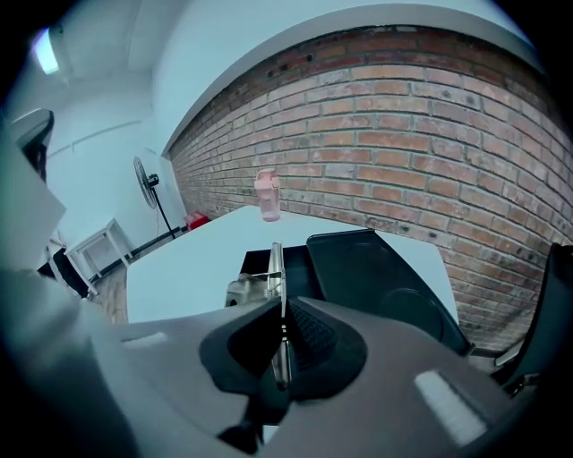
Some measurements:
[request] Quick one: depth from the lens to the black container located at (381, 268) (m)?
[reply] About 0.171 m.
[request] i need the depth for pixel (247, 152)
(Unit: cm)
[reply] About 72.6 cm.
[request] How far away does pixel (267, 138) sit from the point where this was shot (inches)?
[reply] About 23.7 in.
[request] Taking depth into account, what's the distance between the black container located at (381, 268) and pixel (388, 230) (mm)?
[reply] About 391 mm.
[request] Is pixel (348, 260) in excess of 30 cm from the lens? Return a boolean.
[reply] False
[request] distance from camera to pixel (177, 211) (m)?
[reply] About 2.265 m.
